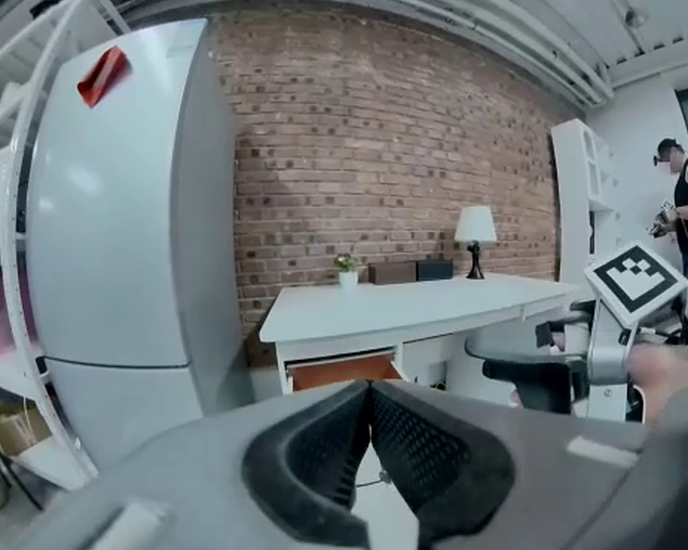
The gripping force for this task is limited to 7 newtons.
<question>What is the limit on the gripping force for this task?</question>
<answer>7 newtons</answer>
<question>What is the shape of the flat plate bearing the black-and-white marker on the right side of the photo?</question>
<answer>Square, tilted on its corner</answer>
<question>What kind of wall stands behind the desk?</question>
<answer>The wall behind the desk is made of exposed reddish-brown bricks.</answer>
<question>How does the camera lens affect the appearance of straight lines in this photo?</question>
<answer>The wide-angle lens makes many straight lines appear curved, particularly towards the edges.</answer>
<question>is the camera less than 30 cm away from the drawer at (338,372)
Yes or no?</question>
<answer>No</answer>
